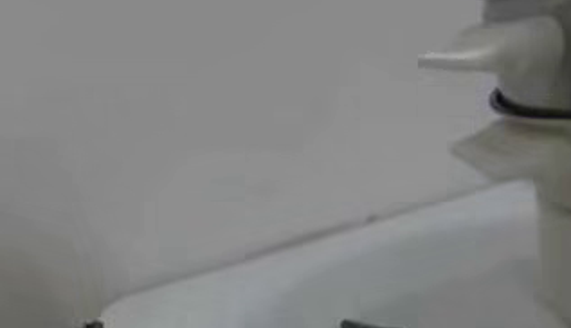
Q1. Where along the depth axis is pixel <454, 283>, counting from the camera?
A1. approximately 49.7 centimetres

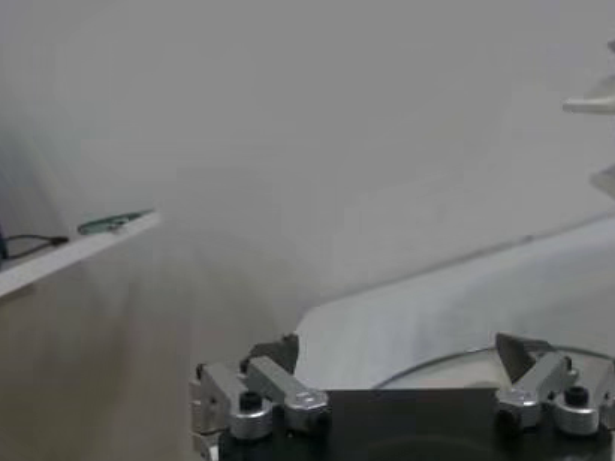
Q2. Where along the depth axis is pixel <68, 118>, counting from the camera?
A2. approximately 77.3 centimetres

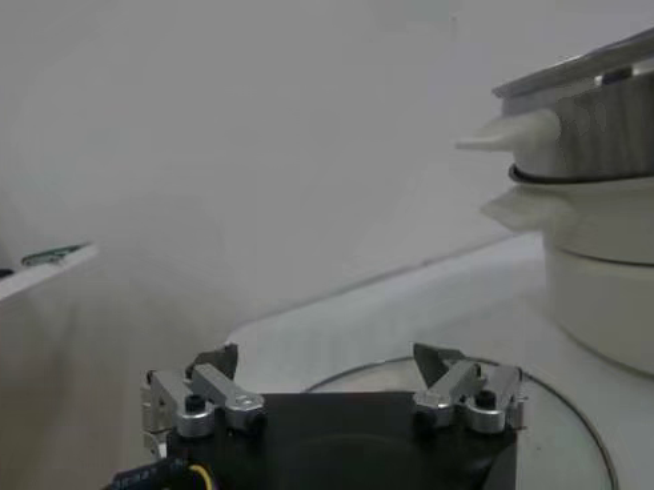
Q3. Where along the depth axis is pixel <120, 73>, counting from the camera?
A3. approximately 64.3 centimetres

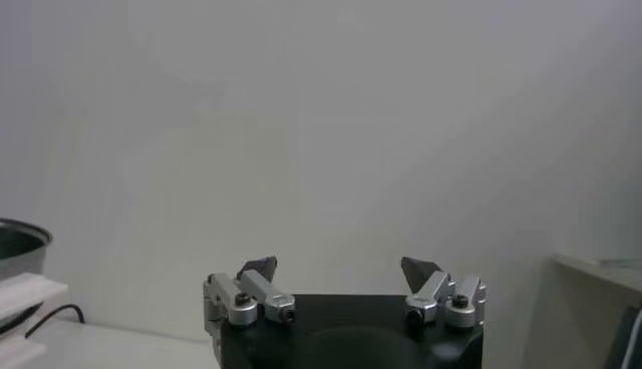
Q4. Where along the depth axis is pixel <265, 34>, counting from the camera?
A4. approximately 60.4 centimetres

